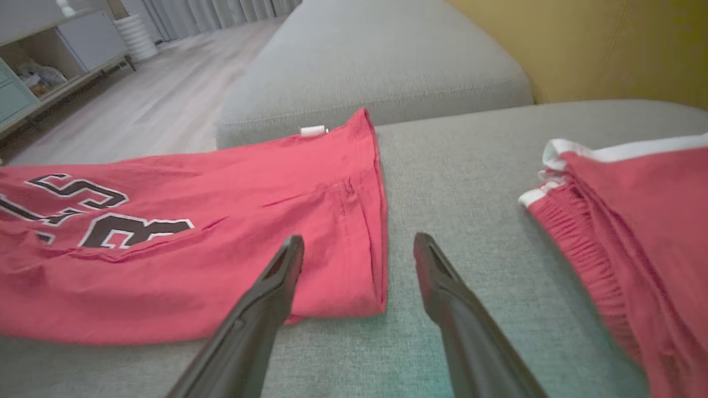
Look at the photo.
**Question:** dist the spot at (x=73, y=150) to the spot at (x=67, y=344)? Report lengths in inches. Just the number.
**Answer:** 71.6

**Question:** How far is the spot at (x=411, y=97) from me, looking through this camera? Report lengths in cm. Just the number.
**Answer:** 41.7

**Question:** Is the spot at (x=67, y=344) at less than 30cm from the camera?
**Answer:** yes

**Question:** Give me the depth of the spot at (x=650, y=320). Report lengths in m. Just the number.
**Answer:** 0.094

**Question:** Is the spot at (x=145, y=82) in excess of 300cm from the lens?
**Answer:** no

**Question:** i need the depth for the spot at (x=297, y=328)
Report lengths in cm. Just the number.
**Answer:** 14.2

